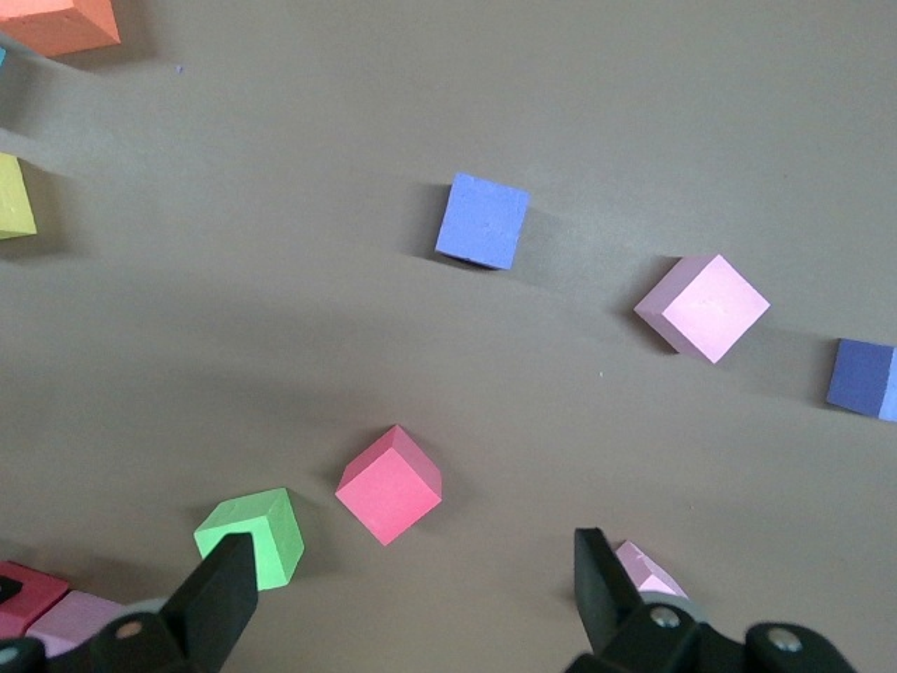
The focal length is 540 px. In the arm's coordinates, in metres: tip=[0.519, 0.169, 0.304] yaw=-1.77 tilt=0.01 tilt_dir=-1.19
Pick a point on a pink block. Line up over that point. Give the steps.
Pink block: at (390, 484)
Where the gripper would land: (433, 368)
Offset right in the image ≈ -0.034 m
Offset up in the image ≈ -0.081 m
Image right, in the arm's axes = (cos(yaw), sin(yaw)) = (cos(-1.77), sin(-1.77)) = (-0.198, -0.980)
Image up, in the arm's axes = (-sin(yaw), cos(yaw)) = (0.980, -0.198)
Move = offset right × image right + offset up × image up = -0.034 × (-0.198, -0.980) + (-0.081) × (0.980, -0.198) = (-0.073, 0.049) m
Target = tip + move = (0.519, 0.169) + (-0.073, 0.049) = (0.446, 0.218) m
Distance to move = √((-0.073)² + 0.049²) = 0.088 m
Already lined up (within 0.02 m)? 0.088 ≥ 0.02, so no
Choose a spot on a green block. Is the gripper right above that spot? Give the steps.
Green block: at (262, 515)
Where the gripper would land: (433, 368)
Offset right in the image ≈ -0.135 m
Offset up in the image ≈ -0.106 m
Image right, in the arm's axes = (cos(yaw), sin(yaw)) = (cos(-1.77), sin(-1.77)) = (-0.198, -0.980)
Image up, in the arm's axes = (-sin(yaw), cos(yaw)) = (0.980, -0.198)
Move = offset right × image right + offset up × image up = -0.135 × (-0.198, -0.980) + (-0.106) × (0.980, -0.198) = (-0.077, 0.153) m
Target = tip + move = (0.519, 0.169) + (-0.077, 0.153) = (0.442, 0.322) m
Distance to move = √((-0.077)² + 0.153²) = 0.171 m
Lined up (within 0.02 m)? 0.171 ≥ 0.02, so no
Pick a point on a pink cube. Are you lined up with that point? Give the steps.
Pink cube: at (649, 578)
Where the gripper would land: (433, 368)
Offset right in the image ≈ 0.174 m
Offset up in the image ≈ -0.167 m
Image right, in the arm's axes = (cos(yaw), sin(yaw)) = (cos(-1.77), sin(-1.77)) = (-0.198, -0.980)
Image up, in the arm's axes = (-sin(yaw), cos(yaw)) = (0.980, -0.198)
Move = offset right × image right + offset up × image up = 0.174 × (-0.198, -0.980) + (-0.167) × (0.980, -0.198) = (-0.198, -0.137) m
Target = tip + move = (0.519, 0.169) + (-0.198, -0.137) = (0.321, 0.032) m
Distance to move = √((-0.198)² + (-0.137)²) = 0.241 m
Lined up (within 0.02 m)? 0.241 ≥ 0.02, so no
